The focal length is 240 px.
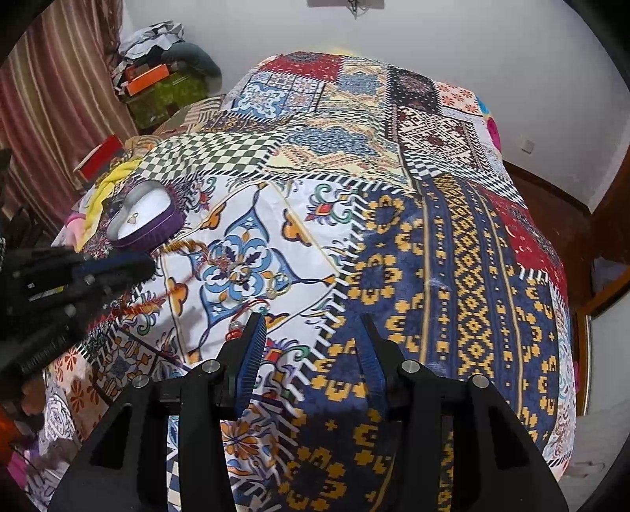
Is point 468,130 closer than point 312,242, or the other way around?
point 312,242

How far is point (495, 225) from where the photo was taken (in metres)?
0.172

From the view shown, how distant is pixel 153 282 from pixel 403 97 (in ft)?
2.153

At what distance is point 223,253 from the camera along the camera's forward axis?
229 mm

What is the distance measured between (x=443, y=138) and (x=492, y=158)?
12.2 centimetres

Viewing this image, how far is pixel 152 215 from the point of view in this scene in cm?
23.6

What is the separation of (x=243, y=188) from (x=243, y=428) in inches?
8.51

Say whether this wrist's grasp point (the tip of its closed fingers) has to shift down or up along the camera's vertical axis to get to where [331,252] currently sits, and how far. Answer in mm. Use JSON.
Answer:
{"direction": "up", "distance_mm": 43}

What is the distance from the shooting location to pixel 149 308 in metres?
0.196

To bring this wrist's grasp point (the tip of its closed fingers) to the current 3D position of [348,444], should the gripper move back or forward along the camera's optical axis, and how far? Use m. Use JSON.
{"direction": "back", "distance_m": 0.035}

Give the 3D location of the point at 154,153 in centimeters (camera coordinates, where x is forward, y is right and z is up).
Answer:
(32.9, -26.1, 18.3)

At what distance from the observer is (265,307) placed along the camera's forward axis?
196mm

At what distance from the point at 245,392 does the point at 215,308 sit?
0.137 m

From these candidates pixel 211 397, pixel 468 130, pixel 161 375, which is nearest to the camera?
pixel 211 397

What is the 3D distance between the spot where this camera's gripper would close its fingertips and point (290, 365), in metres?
0.035

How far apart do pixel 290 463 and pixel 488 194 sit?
323 millimetres

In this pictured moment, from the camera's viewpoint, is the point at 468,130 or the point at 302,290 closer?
the point at 302,290

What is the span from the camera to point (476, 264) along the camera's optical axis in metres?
0.149

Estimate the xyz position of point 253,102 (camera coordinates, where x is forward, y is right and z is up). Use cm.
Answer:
(49.4, -13.0, 38.5)

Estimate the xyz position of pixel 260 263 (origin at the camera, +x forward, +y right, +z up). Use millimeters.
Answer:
(219, -42, -3)

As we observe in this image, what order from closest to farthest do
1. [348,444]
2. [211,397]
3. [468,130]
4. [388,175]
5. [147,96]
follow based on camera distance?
[211,397]
[348,444]
[388,175]
[468,130]
[147,96]

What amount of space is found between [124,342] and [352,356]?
208 mm

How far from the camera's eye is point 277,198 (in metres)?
0.229

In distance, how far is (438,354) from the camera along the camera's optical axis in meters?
0.110

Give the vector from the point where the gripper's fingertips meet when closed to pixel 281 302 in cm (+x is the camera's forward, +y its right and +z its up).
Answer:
(6.6, -2.2, 0.2)

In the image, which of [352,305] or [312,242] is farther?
[312,242]

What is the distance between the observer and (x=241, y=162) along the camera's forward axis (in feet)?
0.878
